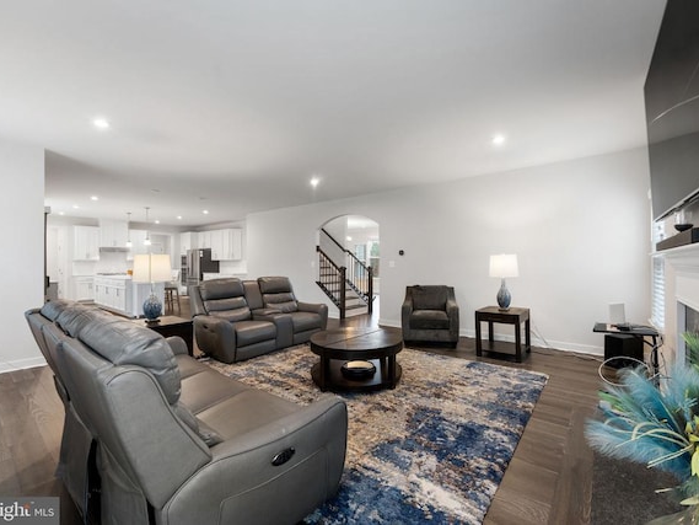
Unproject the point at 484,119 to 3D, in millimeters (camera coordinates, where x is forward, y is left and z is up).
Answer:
(3072, -1290, 1352)

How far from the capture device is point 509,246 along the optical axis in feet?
15.6

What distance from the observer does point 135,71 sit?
2425 mm

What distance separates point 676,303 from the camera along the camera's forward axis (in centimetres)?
208

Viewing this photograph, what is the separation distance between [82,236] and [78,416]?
9629 mm

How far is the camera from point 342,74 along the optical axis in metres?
2.40

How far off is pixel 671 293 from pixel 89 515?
3560mm

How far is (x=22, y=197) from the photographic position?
3.92 meters

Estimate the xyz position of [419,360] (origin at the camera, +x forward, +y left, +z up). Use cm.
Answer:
(391, -85, -117)

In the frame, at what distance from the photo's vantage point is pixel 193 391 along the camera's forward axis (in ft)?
6.76

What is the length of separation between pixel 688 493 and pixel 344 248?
8.09 m

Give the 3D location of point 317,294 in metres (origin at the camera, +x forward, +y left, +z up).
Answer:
(7.35, 0.68, -0.70)

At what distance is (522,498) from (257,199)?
654cm

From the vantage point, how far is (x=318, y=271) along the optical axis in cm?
743

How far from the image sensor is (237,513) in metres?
1.21

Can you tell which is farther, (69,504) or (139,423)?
(69,504)

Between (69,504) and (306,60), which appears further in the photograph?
(306,60)

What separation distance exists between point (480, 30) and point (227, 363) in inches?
155

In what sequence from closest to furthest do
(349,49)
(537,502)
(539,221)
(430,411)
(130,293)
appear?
1. (537,502)
2. (349,49)
3. (430,411)
4. (539,221)
5. (130,293)

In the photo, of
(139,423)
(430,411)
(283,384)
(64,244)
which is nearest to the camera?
(139,423)

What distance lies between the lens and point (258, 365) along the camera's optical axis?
12.6 ft

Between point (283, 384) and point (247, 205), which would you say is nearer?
point (283, 384)

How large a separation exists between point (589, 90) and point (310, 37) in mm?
2201
